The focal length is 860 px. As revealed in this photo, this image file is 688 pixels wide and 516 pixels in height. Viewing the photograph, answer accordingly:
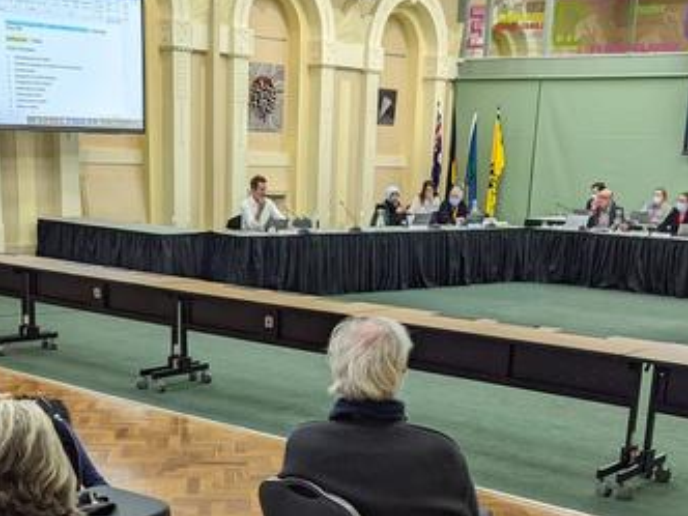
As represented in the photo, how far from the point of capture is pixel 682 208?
35.3 feet

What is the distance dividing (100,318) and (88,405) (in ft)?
8.94

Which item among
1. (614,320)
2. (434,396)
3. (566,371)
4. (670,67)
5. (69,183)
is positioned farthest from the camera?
(670,67)

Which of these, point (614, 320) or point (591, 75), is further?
point (591, 75)

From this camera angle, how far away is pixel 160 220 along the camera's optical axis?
36.6 feet

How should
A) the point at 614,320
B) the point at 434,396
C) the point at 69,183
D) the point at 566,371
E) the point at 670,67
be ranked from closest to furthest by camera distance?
the point at 566,371 → the point at 434,396 → the point at 614,320 → the point at 69,183 → the point at 670,67

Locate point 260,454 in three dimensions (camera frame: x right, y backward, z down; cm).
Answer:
(-42, -424, 98)

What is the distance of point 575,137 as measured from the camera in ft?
44.1

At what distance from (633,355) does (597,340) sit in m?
0.28

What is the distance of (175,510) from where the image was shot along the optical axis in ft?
11.6

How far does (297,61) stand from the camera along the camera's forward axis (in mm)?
12502

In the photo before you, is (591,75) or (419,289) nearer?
(419,289)

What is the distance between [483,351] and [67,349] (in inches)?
138

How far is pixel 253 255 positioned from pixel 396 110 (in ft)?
21.5

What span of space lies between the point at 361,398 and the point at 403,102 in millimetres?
12832

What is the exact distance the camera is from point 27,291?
6.11m

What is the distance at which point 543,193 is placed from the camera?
45.6 ft

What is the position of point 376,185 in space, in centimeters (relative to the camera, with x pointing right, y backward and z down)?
(51, -1393, -115)

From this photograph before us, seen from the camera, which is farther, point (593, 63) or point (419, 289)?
point (593, 63)

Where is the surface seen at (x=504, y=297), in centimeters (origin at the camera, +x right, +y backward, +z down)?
(177, -955, 44)

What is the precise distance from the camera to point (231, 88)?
37.3 feet

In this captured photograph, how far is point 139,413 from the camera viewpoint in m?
4.84

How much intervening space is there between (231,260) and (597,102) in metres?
7.20
